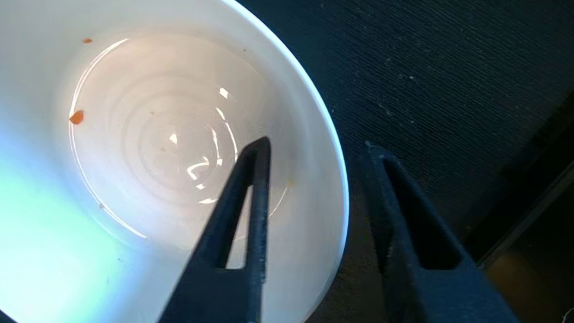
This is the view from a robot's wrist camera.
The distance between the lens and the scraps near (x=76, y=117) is 13.8 centimetres.
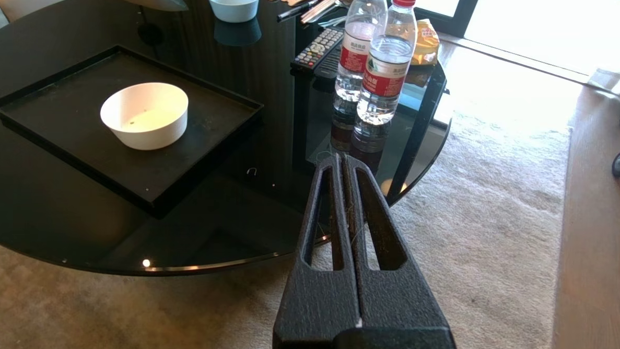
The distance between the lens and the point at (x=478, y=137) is 126.4 centimetres.
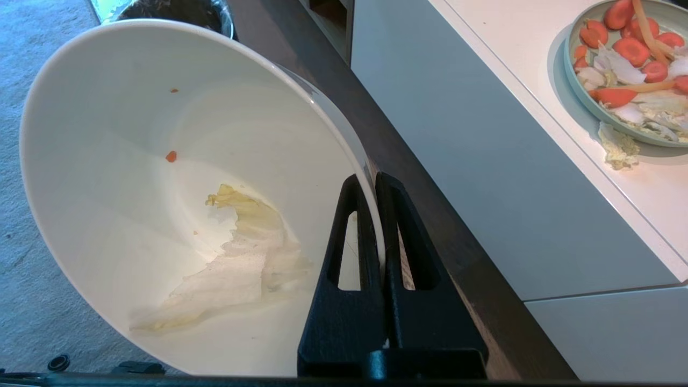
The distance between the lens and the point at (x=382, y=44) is 57.8 centimetres.
